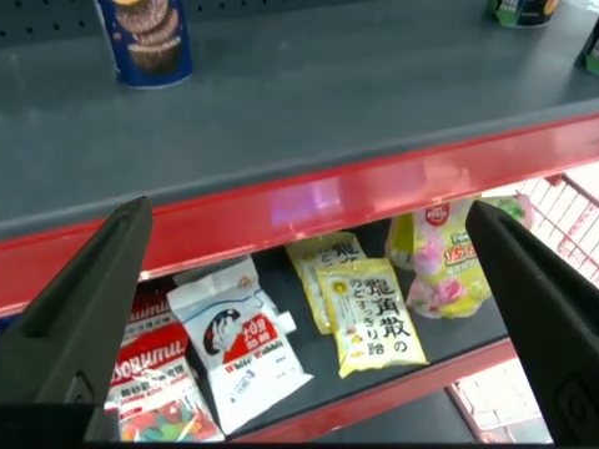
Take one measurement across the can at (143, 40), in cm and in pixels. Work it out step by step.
Actual size: about 6.2 cm
Edge pixels: (110, 46), (187, 34)
Apparent size = sqrt((187 - 110)^2 + (46 - 34)^2) = 78 px
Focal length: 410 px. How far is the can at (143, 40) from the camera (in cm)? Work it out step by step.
Depth = focal length * actual size / apparent size = 410 * 6.2 / 78 = 32.6 cm
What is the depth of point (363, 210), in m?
0.27
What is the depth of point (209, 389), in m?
0.57
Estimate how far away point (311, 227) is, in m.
0.26
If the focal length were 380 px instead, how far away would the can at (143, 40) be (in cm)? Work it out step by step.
Depth = focal length * actual size / apparent size = 380 * 6.2 / 78 = 30.2 cm
